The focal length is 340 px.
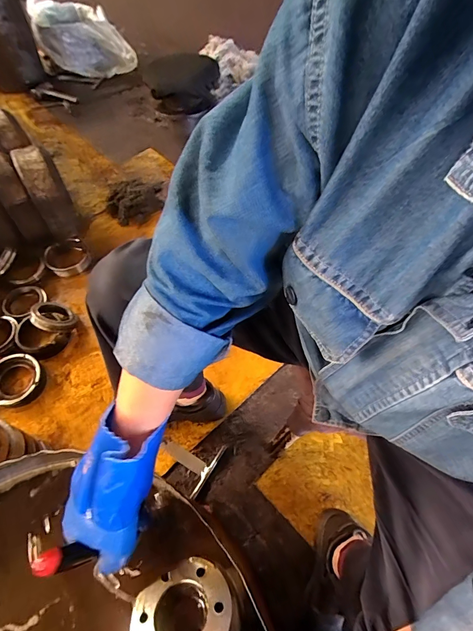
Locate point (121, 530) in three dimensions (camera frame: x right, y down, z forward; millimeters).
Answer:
(-115, 214, 320)

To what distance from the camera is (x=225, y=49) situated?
112.2cm

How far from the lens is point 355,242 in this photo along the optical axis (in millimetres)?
223

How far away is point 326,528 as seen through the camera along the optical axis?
643 mm

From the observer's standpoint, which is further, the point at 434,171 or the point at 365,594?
the point at 365,594

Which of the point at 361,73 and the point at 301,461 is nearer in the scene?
the point at 361,73

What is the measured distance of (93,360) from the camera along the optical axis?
2.736 ft

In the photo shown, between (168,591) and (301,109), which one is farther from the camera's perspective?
(168,591)

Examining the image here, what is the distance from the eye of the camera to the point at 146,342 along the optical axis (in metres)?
0.30

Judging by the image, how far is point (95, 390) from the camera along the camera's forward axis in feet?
2.60

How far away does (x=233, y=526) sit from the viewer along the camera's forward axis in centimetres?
66.7

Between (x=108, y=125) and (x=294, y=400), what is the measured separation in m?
1.01

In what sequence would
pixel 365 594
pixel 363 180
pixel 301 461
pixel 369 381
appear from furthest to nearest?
pixel 301 461 → pixel 365 594 → pixel 369 381 → pixel 363 180

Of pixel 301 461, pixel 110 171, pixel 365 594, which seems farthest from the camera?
pixel 110 171

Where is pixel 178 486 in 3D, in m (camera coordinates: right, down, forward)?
(-0.124, 0.368, 0.701)

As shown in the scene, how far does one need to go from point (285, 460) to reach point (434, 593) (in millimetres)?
443

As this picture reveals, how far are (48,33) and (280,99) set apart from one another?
3.941 ft

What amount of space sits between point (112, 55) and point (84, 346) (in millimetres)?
869

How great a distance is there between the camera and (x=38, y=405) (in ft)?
2.53

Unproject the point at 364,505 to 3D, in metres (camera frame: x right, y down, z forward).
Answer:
(0.267, 0.401, 0.699)

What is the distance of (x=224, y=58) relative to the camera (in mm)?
1113

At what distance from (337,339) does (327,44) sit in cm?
16.8

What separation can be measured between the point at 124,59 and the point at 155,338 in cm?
113.6
